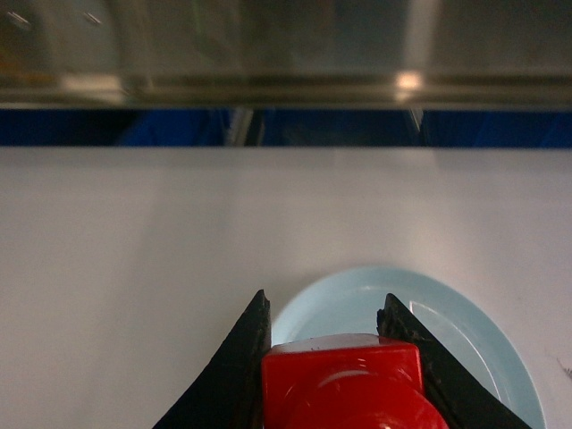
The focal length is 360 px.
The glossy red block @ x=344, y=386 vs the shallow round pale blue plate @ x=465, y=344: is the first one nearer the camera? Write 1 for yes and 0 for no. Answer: 1
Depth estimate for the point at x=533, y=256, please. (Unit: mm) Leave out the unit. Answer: 311
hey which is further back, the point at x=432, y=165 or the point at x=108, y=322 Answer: point at x=432, y=165
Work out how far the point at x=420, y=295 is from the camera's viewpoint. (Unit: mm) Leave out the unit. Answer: 281
